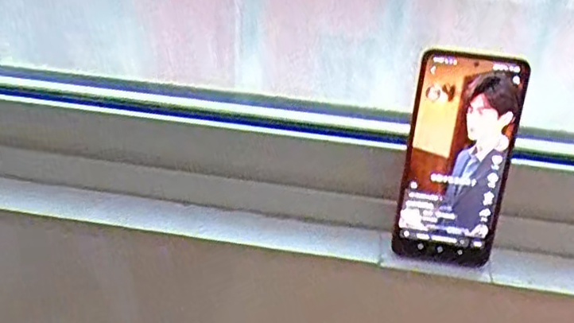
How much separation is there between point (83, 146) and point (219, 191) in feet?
0.423

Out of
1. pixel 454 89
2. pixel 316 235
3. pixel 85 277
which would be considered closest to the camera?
pixel 454 89

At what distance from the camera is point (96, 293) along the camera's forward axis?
0.569 meters

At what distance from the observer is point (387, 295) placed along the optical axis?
1.728 ft

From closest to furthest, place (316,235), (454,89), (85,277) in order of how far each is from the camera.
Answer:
(454,89)
(316,235)
(85,277)

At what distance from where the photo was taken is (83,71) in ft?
1.918

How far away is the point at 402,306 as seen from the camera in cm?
53.2

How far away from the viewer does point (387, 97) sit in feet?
2.002

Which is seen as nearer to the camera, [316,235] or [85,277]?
[316,235]

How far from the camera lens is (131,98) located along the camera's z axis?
21.55 inches

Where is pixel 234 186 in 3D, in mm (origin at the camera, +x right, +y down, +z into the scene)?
(-46, 22, 523)

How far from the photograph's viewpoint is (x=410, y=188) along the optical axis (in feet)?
1.510

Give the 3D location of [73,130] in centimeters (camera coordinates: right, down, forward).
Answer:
(-19.0, -2.8, 53.1)

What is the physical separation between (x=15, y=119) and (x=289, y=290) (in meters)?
0.287

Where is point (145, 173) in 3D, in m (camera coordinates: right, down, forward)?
(-0.121, 0.011, 0.512)

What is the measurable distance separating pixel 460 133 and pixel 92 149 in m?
0.324

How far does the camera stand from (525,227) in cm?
46.6

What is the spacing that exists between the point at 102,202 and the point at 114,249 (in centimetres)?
4.5

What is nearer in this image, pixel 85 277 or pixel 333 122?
pixel 333 122

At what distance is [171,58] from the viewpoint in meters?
0.588

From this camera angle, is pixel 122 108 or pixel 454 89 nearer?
pixel 454 89

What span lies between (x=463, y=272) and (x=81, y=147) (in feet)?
1.133

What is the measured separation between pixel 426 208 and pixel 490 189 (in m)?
0.049
